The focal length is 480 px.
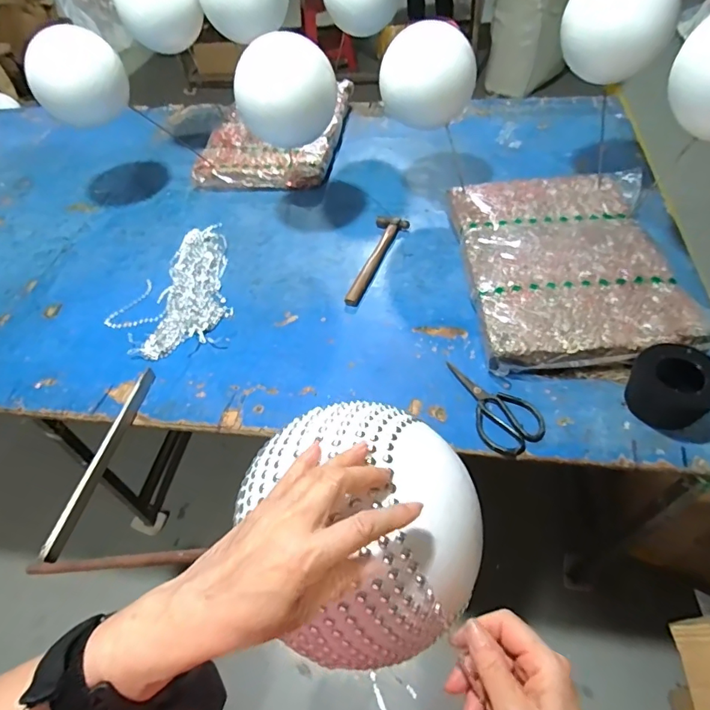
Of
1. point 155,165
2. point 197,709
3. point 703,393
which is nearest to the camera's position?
point 197,709

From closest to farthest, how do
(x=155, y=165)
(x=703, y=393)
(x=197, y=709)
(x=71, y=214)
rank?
1. (x=197, y=709)
2. (x=703, y=393)
3. (x=71, y=214)
4. (x=155, y=165)

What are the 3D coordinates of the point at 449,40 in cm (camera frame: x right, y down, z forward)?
(18.4, -61.1, 92.4)

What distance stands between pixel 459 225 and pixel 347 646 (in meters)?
0.88

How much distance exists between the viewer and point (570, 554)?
1.24m

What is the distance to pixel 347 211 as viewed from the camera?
1174 millimetres

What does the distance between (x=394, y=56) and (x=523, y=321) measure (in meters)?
0.62

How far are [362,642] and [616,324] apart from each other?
68.3 centimetres

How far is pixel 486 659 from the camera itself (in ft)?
0.99

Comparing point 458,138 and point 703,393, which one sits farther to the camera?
point 458,138

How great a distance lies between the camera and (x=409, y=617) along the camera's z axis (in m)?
0.31

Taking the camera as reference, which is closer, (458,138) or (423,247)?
(423,247)

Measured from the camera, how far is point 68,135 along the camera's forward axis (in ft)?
4.94

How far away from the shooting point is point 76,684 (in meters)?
0.24

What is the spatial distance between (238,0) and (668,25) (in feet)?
2.96

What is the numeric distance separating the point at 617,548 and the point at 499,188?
36.23 inches

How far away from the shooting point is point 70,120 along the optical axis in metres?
1.12

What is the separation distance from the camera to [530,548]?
52.42 inches

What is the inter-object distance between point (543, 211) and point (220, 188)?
82.8cm

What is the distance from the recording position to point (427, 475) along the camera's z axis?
1.083 feet

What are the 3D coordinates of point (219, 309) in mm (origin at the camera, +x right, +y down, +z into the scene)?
(-275, -92, 965)

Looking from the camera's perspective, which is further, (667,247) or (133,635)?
(667,247)

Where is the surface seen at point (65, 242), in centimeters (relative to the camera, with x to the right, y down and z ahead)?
(-70.9, -27.6, 116.4)
